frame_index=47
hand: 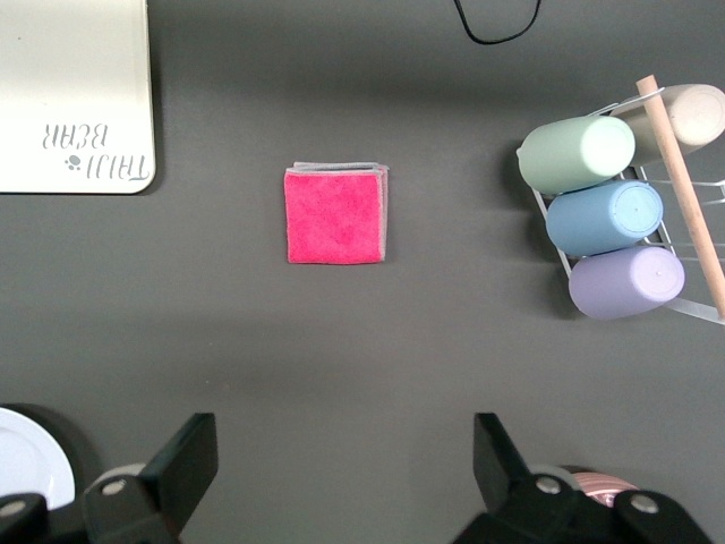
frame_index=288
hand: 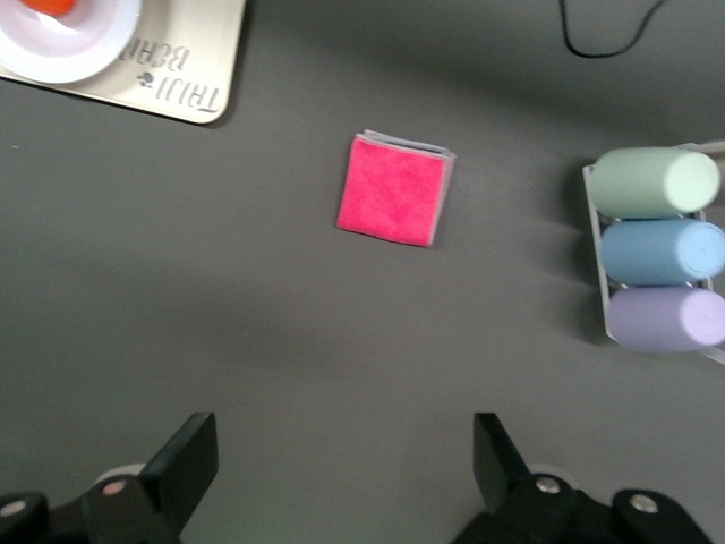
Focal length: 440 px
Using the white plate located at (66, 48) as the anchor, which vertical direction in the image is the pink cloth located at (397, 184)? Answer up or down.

Down

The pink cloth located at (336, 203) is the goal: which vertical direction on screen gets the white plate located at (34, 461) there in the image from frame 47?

Up

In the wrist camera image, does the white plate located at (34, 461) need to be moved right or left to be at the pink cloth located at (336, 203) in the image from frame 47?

Right

